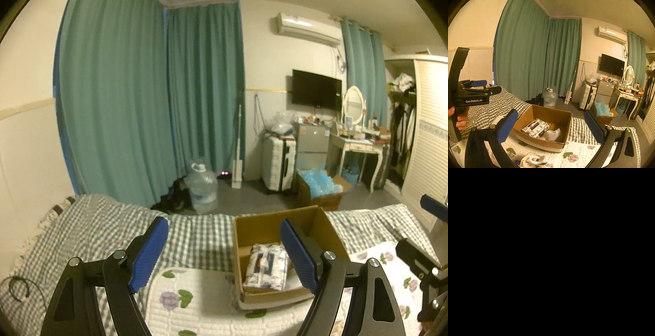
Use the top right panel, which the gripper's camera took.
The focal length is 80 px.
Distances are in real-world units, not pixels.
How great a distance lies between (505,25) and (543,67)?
5.013 feet

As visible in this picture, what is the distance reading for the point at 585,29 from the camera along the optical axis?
62.75 inches

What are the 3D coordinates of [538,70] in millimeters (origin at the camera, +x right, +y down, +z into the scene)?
(-316, -408, 1936)

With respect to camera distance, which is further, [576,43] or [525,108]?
[576,43]

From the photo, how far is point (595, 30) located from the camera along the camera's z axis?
1.50 meters

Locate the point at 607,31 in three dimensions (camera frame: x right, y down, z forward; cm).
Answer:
(139.2, -135.8, 124.1)

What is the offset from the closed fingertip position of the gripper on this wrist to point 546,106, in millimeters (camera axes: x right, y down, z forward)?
(-95, 378, 1562)

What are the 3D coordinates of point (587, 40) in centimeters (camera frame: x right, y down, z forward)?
(93.5, -121.9, 167.2)

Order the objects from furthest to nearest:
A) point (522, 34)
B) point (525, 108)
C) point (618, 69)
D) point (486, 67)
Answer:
point (618, 69) → point (522, 34) → point (486, 67) → point (525, 108)

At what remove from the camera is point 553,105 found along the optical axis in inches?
67.48

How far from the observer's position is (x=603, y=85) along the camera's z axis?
4.761ft

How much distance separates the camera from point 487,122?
337 millimetres

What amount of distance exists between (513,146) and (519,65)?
1285 millimetres

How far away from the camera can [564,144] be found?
22.1 cm

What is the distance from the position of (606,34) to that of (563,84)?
185.7 cm

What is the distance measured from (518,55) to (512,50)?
17.5 centimetres

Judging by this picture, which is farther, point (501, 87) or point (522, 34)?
point (522, 34)

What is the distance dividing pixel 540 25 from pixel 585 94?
6.290ft

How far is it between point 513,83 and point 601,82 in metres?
1.72

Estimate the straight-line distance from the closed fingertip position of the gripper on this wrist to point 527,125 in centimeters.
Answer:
28.3

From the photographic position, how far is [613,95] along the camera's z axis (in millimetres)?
1602

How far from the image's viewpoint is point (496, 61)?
784mm

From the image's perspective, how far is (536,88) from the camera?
205.2 centimetres

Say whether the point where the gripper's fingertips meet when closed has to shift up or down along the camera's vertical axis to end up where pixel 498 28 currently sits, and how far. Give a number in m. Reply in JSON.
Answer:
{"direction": "up", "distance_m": 0.770}

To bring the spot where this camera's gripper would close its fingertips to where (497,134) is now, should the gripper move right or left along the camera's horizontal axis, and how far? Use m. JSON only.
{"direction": "left", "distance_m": 0.052}

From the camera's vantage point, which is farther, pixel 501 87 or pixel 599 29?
pixel 599 29

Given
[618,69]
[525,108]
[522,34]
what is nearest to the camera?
[525,108]
